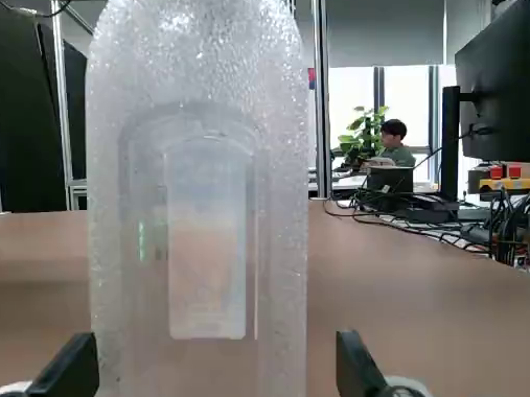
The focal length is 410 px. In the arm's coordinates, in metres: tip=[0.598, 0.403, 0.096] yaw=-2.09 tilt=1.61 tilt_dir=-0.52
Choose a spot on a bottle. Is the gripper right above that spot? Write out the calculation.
Bottle: at (196, 99)
Going straight down, the gripper lands: below the picture
Gap right in the picture ≈ -0.005 m
Gap up in the picture ≈ -0.013 m, ignoring height (the point only appears above the landing spot because of the viewpoint)
Picture right, in the arm's axes = (cos(yaw), sin(yaw)) = (cos(-2.09), sin(-2.09)) = (-0.496, -0.868)
Picture up, in the arm's axes = (-sin(yaw), cos(yaw)) = (0.868, -0.496)
Move = gap right * picture right + gap up * picture up = -0.005 * (-0.496, -0.868) + (-0.013) * (0.868, -0.496) = (-0.009, 0.011) m
New position = tip + move = (0.598, 0.403) + (-0.009, 0.011) = (0.589, 0.414) m
Distance to move = sqrt((-0.009)^2 + 0.011^2) = 0.014 m
Lined up (within 0.02 m)? 0.014 < 0.02, so yes
